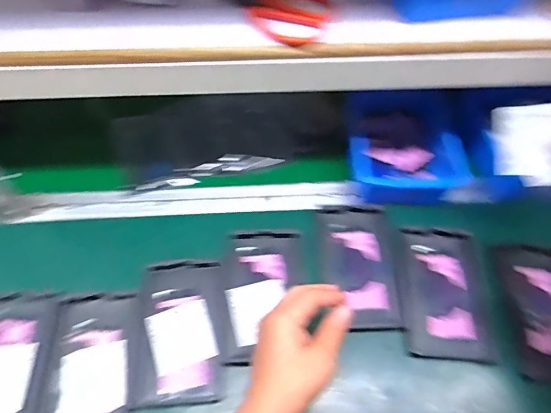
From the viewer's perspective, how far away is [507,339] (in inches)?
18.61

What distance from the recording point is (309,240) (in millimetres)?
521

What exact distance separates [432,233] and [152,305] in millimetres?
358

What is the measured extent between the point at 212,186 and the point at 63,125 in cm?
23.3

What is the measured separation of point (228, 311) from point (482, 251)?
32.6 cm

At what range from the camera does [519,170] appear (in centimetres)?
46.9

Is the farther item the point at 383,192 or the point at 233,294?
the point at 383,192

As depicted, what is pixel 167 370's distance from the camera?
451 millimetres

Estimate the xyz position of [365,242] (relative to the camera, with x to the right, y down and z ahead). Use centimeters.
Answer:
(11.5, 4.6, 52.9)

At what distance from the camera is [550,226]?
21.69 inches

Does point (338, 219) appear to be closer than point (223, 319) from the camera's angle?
No

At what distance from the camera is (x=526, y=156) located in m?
0.460

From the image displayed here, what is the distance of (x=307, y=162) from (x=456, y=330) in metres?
0.301

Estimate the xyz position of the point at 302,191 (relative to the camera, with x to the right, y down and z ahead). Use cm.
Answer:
(3.8, -2.1, 58.7)

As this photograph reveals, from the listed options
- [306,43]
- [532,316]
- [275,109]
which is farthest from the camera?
[275,109]

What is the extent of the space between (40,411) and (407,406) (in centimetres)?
37.5

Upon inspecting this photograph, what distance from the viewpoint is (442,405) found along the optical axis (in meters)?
0.435

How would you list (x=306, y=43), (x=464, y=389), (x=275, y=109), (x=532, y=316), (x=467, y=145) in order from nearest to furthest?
(x=306, y=43) → (x=464, y=389) → (x=532, y=316) → (x=467, y=145) → (x=275, y=109)

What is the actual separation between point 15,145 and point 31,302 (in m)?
0.228

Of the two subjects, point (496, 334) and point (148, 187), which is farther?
point (148, 187)

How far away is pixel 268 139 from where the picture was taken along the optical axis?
2.097 ft

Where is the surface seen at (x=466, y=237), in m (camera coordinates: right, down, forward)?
(0.243, 0.039, 0.528)

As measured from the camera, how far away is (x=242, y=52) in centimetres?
41.2
